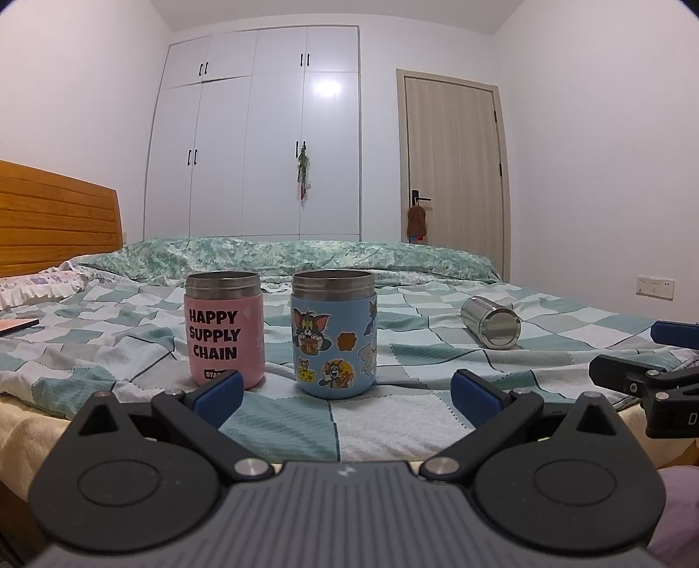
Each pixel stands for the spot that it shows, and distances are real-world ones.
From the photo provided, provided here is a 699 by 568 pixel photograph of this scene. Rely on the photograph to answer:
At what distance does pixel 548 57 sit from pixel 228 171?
2541mm

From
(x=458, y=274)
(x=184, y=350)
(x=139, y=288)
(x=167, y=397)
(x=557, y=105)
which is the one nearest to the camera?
(x=167, y=397)

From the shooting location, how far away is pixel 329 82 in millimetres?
2176

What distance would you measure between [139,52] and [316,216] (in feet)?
6.678

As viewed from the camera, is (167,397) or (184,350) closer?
(167,397)

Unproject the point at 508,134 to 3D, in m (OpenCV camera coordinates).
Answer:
(1.352, -1.333, 2.302)

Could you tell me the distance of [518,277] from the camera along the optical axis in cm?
235.9

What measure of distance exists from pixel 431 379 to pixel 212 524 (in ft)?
0.972

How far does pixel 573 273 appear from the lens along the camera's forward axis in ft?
5.623

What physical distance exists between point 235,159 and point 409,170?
1303 millimetres

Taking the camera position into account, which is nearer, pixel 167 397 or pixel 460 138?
pixel 167 397

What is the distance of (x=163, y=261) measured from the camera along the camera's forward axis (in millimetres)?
1153

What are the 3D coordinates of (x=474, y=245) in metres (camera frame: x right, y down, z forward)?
(0.973, -0.355, 2.395)

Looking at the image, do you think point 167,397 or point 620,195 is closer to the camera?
point 167,397

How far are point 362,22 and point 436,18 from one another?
679 millimetres

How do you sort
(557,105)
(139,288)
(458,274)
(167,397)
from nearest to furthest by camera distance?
(167,397) → (139,288) → (458,274) → (557,105)

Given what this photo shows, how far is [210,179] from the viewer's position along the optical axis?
2206 millimetres

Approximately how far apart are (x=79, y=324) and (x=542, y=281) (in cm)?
247.8

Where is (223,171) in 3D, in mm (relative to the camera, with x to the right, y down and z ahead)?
(-940, -896, 2206)

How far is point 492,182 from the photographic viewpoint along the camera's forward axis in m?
2.351

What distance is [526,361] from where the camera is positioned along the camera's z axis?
33.9cm

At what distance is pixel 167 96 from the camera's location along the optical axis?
208.2 cm

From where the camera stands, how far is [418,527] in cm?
4.3
